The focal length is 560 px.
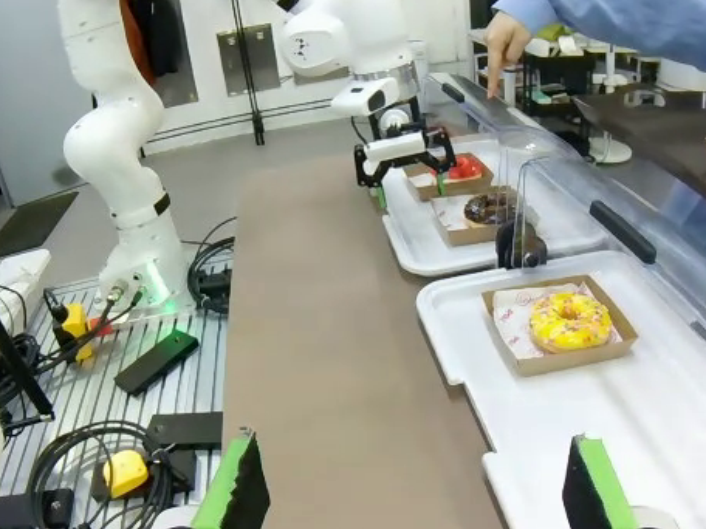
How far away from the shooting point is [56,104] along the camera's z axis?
367.8 cm

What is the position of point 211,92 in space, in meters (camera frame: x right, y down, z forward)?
(-1.103, -1.337, 4.132)

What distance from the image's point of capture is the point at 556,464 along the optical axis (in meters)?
0.458

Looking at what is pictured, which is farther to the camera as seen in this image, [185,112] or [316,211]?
[185,112]

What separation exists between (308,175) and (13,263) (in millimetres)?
722

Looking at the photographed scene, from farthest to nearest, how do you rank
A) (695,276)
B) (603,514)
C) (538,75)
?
(538,75), (695,276), (603,514)

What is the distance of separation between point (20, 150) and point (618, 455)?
14.786 feet

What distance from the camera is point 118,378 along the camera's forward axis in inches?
34.24

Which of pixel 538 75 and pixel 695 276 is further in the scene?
pixel 538 75

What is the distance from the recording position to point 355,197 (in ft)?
3.332

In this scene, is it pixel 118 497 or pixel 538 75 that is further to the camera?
pixel 538 75

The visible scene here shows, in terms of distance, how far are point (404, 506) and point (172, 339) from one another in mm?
610

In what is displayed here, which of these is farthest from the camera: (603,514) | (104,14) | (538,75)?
(538,75)

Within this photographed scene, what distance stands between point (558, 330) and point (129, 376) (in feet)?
2.202

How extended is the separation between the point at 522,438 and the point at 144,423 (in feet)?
1.844

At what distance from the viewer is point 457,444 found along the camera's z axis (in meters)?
0.507

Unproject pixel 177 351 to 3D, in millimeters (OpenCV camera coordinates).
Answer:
(-298, 144, 910)

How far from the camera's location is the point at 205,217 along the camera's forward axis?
3.016 metres

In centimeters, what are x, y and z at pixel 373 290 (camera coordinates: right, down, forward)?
(2.8, 3.4, 74.8)

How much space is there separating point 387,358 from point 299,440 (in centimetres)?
14.6

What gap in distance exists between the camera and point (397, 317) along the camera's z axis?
692 mm

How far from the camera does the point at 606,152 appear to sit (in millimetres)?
3203

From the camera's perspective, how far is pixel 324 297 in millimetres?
750
